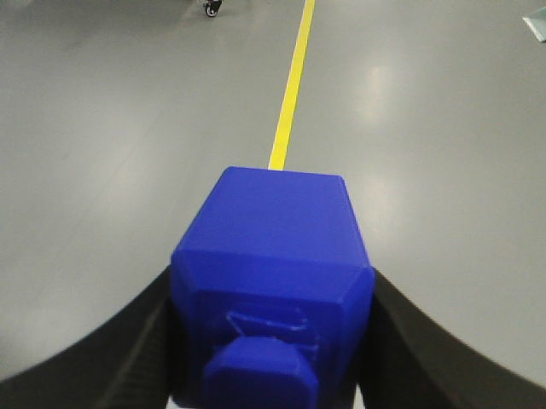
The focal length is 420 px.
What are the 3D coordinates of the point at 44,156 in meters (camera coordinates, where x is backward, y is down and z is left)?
(-1.616, -0.131, 0.865)

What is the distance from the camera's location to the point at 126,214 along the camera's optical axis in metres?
1.411

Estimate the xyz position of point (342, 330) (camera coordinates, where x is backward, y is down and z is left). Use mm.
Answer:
(-94, 31, -15)

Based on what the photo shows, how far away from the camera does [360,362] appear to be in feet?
0.355

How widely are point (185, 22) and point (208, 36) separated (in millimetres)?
191

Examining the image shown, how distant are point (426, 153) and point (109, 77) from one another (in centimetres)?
142.6

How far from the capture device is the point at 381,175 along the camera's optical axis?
60.46 inches

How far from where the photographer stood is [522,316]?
1.183m

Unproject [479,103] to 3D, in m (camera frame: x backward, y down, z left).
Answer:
(-1.862, -0.382, -0.899)

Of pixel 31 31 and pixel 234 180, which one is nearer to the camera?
pixel 234 180

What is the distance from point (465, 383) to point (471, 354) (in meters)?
0.012

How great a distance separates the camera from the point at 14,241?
134.3 cm

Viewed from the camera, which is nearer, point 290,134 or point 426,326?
point 426,326

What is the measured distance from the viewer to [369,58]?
213.9cm

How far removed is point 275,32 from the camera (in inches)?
88.68

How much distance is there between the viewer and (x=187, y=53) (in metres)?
2.099

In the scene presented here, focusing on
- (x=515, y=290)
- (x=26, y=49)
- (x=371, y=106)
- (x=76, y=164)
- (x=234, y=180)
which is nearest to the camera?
(x=234, y=180)

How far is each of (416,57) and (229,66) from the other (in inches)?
37.28

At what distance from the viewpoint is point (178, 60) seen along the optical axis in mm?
2053

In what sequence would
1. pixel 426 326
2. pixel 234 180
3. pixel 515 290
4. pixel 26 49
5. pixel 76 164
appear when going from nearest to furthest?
pixel 426 326 < pixel 234 180 < pixel 515 290 < pixel 76 164 < pixel 26 49

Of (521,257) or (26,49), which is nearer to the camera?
(521,257)

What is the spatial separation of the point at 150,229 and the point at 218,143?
452 mm

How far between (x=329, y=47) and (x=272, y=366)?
226.4cm
